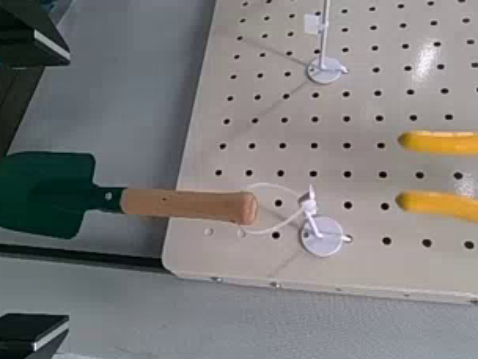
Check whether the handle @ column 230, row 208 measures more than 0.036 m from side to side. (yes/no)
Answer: No
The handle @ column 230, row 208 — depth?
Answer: About 20.2 cm from the camera.
